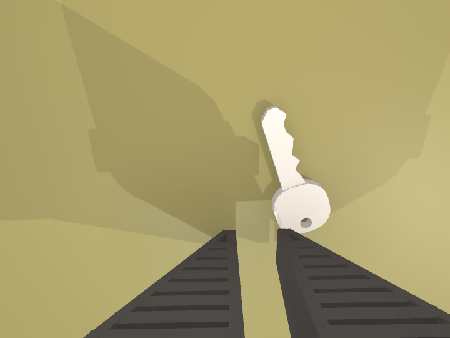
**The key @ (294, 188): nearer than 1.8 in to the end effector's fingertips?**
Yep.

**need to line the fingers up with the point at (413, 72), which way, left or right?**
Right.

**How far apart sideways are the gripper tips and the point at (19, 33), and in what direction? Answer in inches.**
Left by 2.6 in.

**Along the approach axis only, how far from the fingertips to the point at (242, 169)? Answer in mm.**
Approx. 6 mm.

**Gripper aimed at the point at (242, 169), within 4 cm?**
Yep.

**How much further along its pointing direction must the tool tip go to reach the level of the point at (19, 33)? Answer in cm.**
Approx. 0.5 cm.

